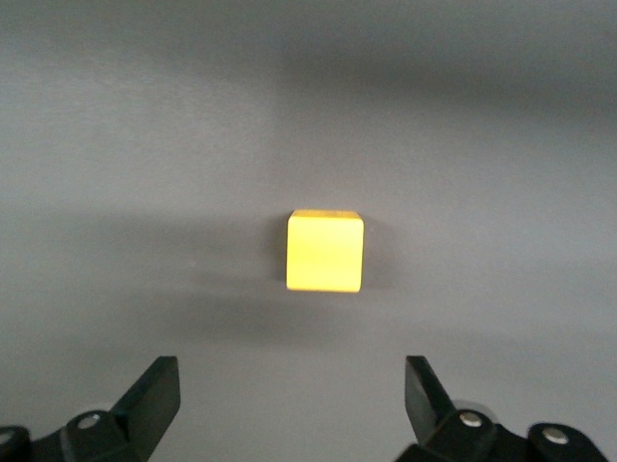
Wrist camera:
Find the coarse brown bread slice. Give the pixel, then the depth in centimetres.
I can't find the coarse brown bread slice in this picture.
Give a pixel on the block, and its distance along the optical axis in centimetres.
(x=325, y=251), 25.7 cm
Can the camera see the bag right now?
No.
